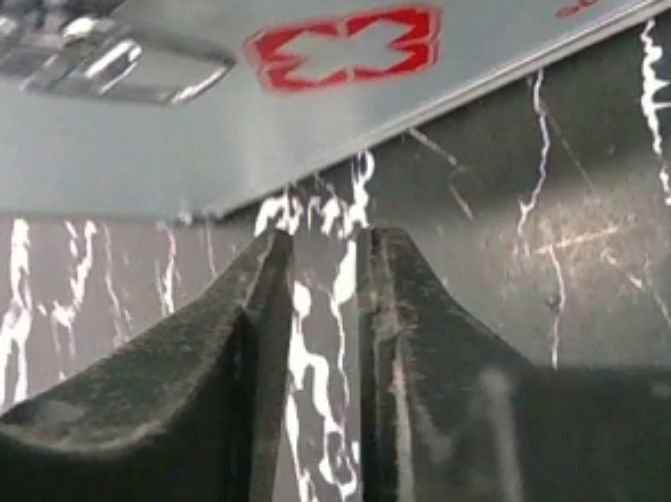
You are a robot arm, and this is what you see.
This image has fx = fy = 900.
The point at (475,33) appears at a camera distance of 15 cm.
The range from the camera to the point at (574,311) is 18 cm.
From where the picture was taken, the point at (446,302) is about 11 cm away.
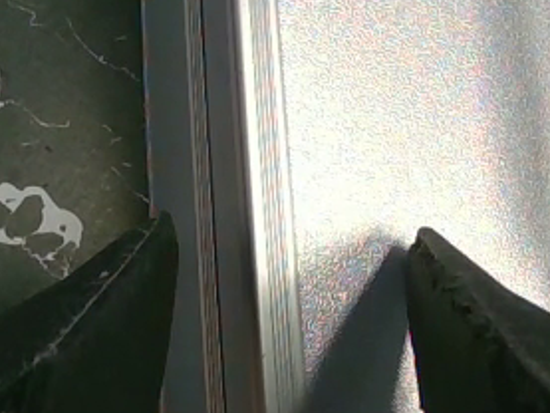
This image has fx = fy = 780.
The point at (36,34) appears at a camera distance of 30 cm.
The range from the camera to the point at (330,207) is 15 cm.
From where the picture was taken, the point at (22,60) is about 29 cm away.
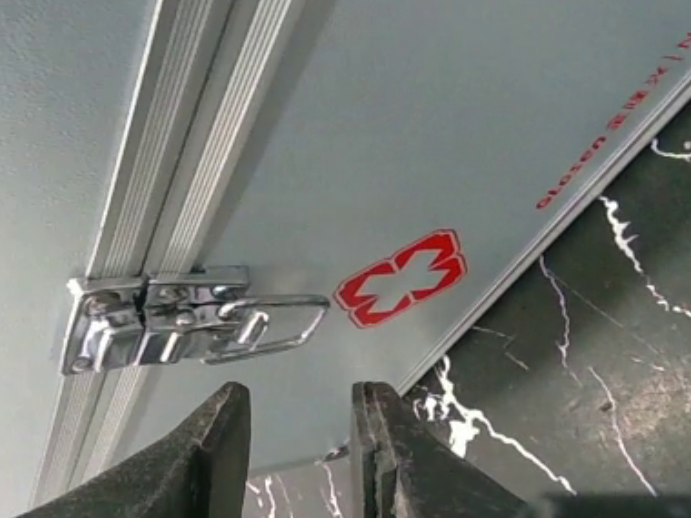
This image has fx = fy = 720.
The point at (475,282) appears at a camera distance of 20 cm.
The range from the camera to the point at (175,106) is 11 cm.
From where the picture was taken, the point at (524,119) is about 15 cm away.
